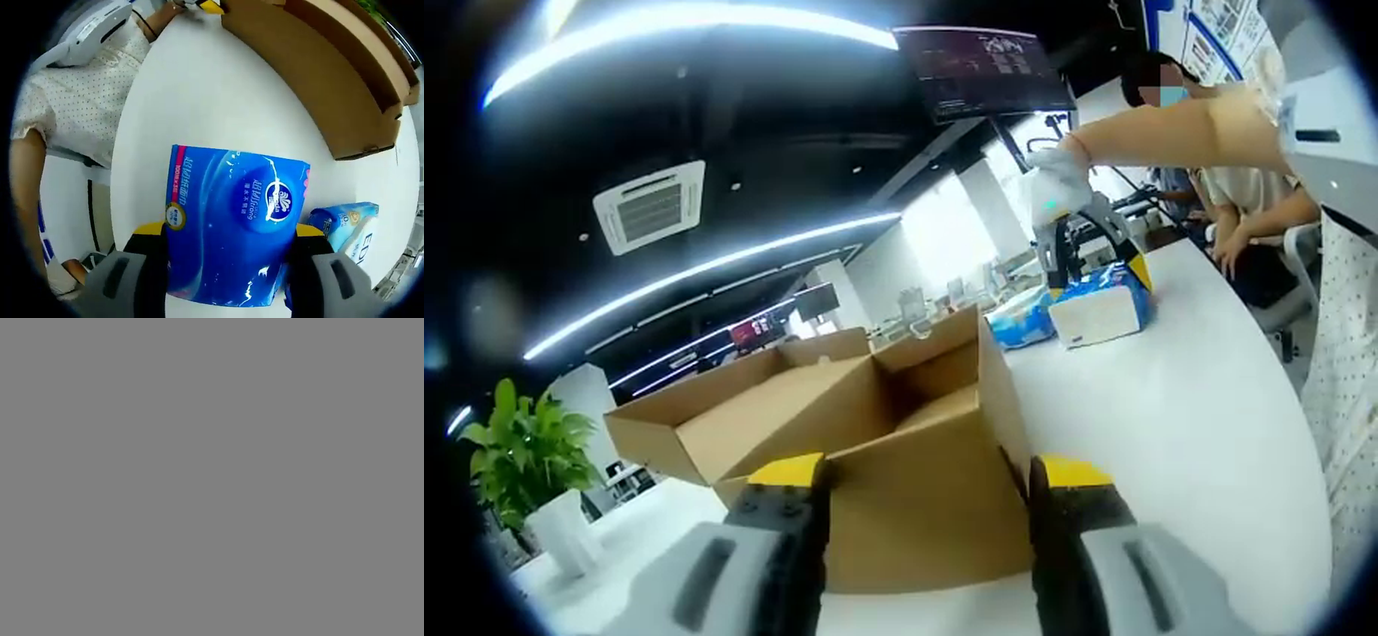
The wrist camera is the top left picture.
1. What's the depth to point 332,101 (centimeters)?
Looks like 10.2 cm.
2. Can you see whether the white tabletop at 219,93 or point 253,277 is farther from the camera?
The white tabletop at 219,93.
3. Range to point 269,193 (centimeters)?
Point 269,193 sits about 6.9 cm away.
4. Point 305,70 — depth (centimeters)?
Approximately 11.0 cm.
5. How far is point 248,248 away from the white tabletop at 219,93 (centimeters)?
I'd say 15.6 cm.
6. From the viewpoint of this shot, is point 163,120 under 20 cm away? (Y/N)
Y.
